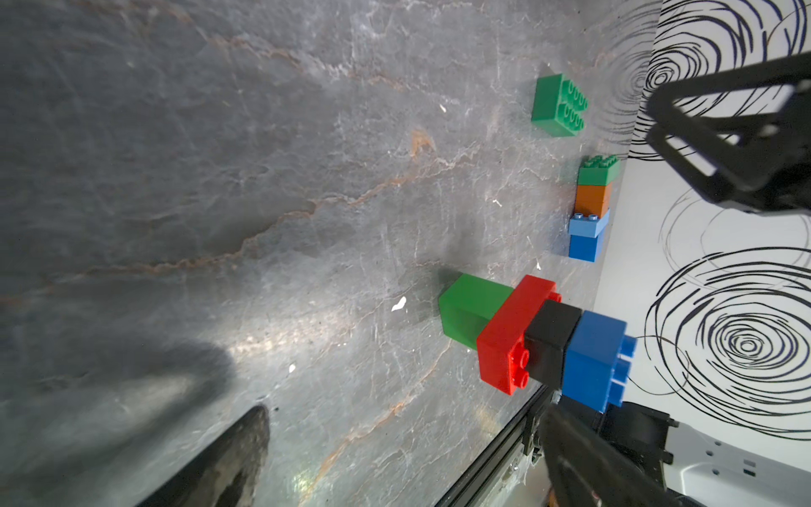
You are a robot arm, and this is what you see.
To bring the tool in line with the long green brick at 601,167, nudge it right.
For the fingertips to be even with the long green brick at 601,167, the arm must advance 0.285 metres.
